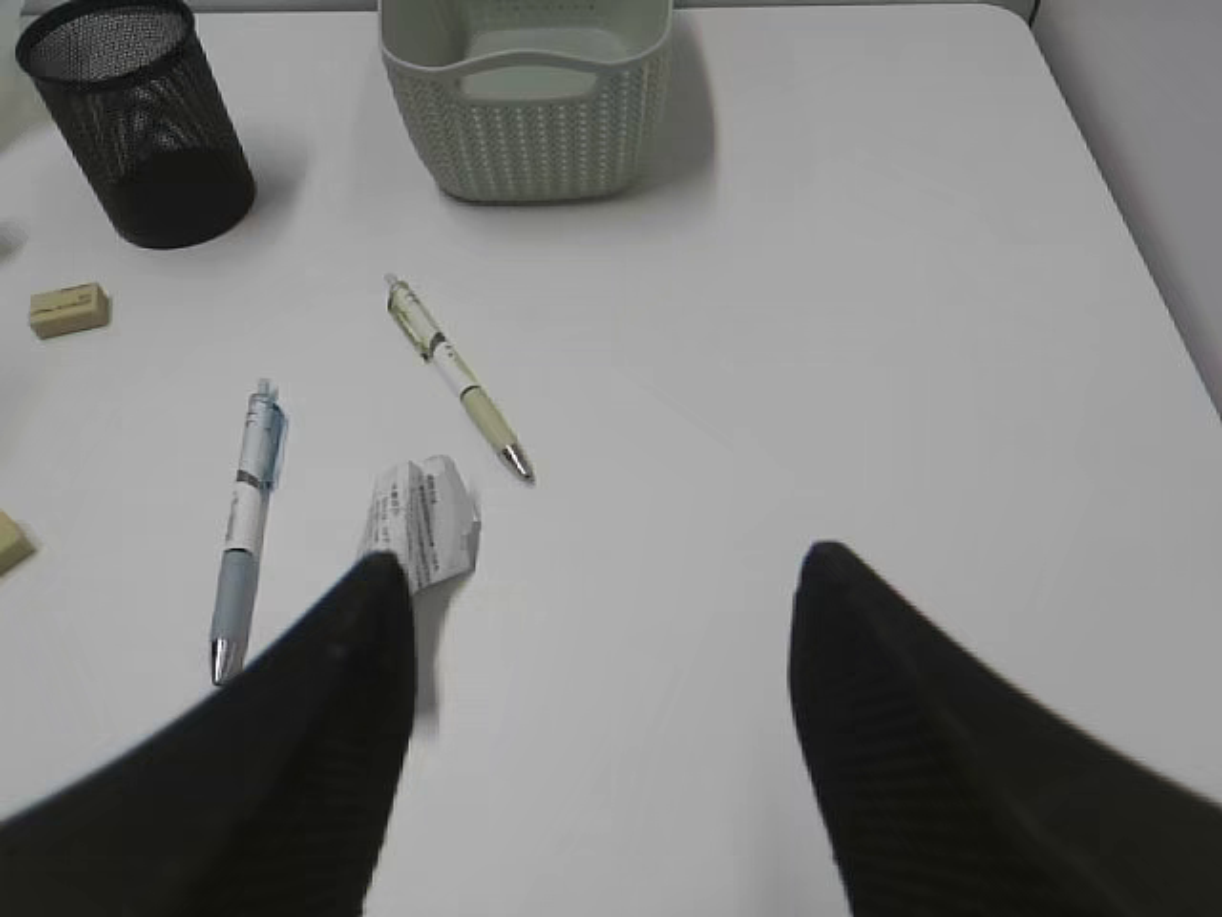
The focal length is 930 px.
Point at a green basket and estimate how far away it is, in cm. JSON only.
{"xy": [526, 115], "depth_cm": 45.4}
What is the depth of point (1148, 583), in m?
0.371
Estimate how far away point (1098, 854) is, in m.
0.060
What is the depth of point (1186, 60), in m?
0.487
